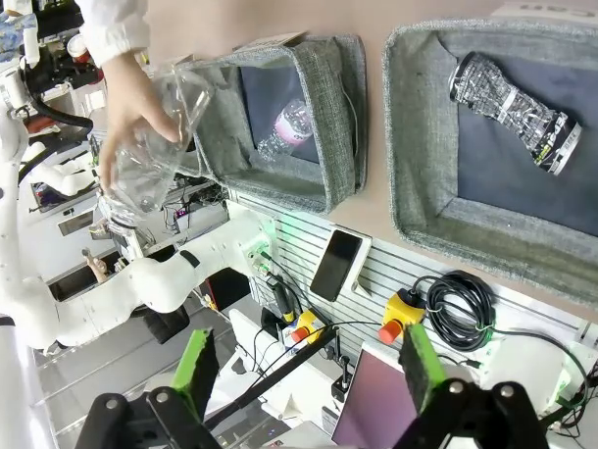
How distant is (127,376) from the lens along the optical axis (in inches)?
115.13

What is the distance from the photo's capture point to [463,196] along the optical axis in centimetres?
37.7

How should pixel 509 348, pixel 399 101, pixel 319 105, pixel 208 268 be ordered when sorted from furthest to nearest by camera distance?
pixel 208 268, pixel 509 348, pixel 319 105, pixel 399 101

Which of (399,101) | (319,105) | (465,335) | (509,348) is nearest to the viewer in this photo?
(399,101)

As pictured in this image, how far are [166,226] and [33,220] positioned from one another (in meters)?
2.23

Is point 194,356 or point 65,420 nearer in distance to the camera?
point 194,356

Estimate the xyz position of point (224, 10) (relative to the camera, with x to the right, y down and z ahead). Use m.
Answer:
(-0.134, -0.387, 0.550)

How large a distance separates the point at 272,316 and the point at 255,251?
40.7cm

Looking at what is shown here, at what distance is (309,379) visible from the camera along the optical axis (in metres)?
0.96

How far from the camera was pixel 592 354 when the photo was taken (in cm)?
40.4

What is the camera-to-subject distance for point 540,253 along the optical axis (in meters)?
0.31

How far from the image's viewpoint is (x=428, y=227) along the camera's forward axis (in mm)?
381

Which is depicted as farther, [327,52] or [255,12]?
[255,12]

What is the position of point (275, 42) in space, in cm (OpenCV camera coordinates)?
(-3.2, -25.3, 44.8)

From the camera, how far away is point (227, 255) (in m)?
0.97

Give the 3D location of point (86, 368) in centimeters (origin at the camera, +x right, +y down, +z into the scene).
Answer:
(-212.5, 141.5, 288.4)

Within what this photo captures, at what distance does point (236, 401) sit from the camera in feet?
2.02

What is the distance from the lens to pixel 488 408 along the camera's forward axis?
85 millimetres

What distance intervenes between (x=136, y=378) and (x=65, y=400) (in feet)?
2.55

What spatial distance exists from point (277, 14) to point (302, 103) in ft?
0.50

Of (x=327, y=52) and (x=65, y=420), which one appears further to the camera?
(x=65, y=420)

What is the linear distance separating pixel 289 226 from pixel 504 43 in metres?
0.72

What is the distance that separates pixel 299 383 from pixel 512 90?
1.00 metres
